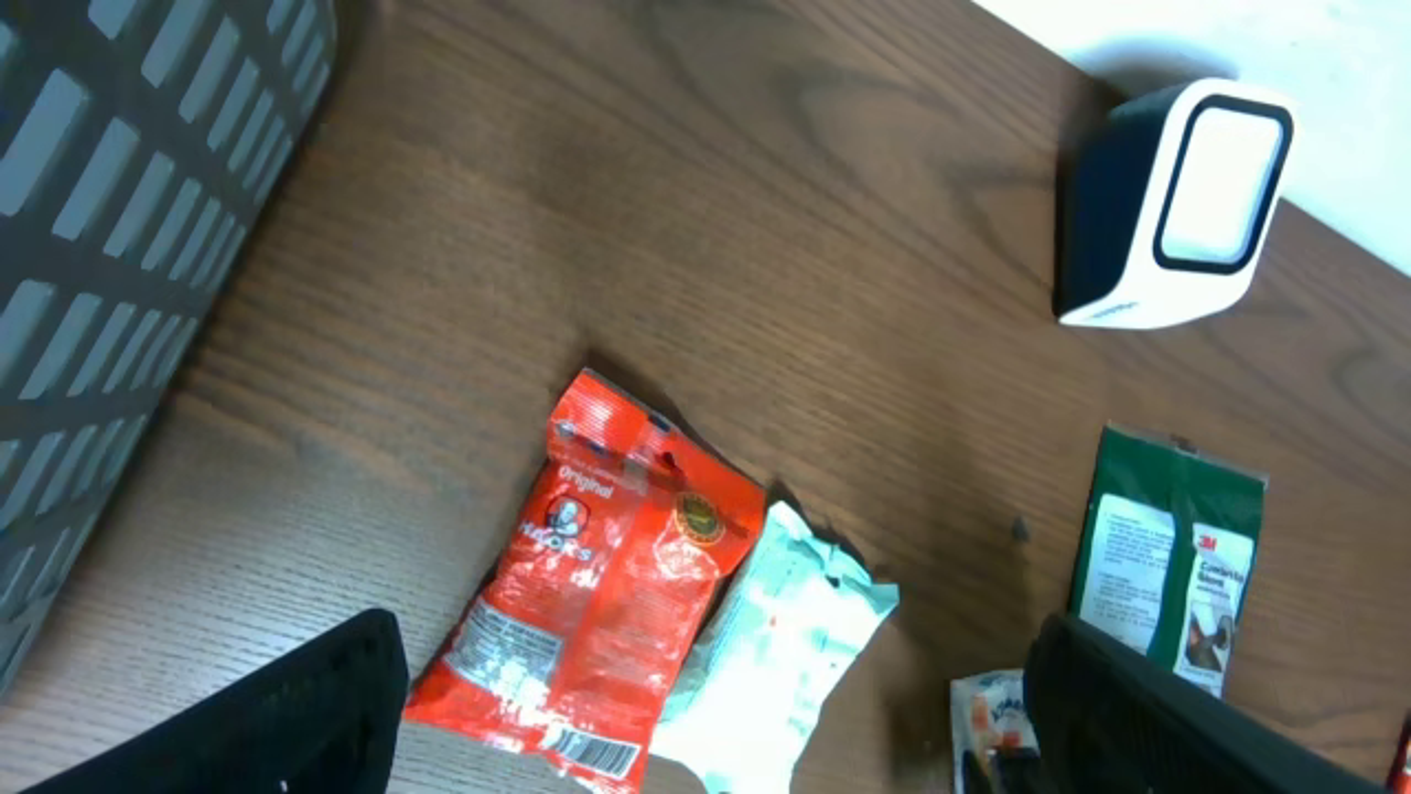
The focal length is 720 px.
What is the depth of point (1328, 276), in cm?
49.6
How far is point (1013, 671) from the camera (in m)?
0.399
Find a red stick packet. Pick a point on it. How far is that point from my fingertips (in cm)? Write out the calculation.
Where the fingertips would meet: at (702, 652), depth ~ 9.5 cm
Red stick packet: at (552, 676), depth ~ 29.7 cm
Forward = object depth - fingertip depth = 29.7 - 9.5 = 20.2 cm
Right of the fingertips ~ -6.5 cm
Down from the fingertips ~ 8.2 cm
Distance = sqrt(forward**2 + right**2 + down**2) = sqrt(20.2**2 + (-6.5)**2 + 8.2**2) = 22.7 cm
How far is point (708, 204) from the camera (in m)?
0.357
